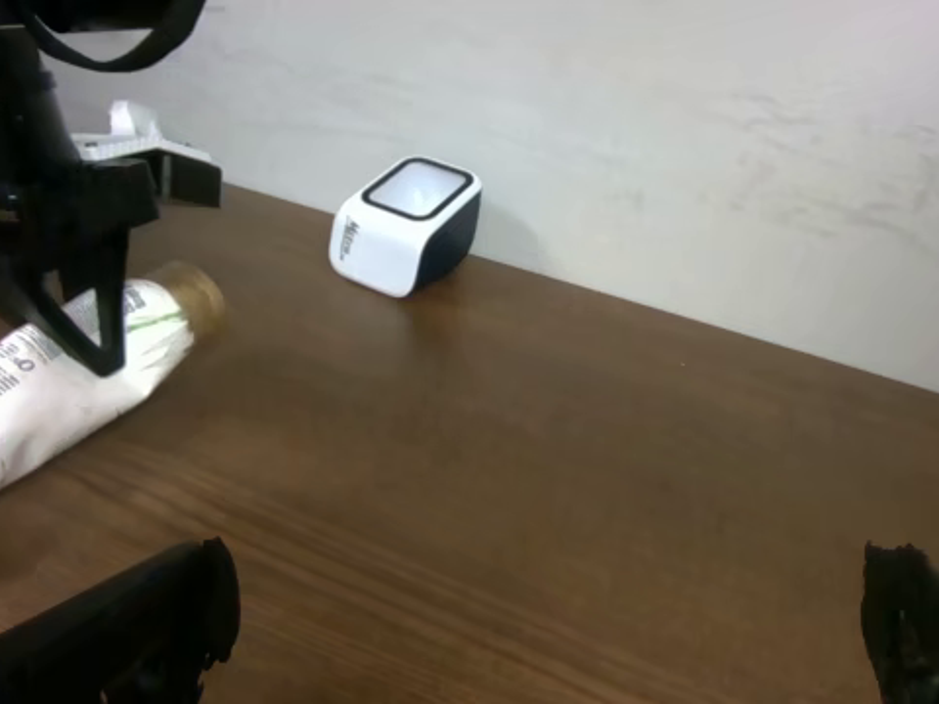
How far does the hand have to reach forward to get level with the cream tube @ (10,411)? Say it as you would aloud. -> Seventeen centimetres
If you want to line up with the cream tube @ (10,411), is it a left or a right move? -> Left
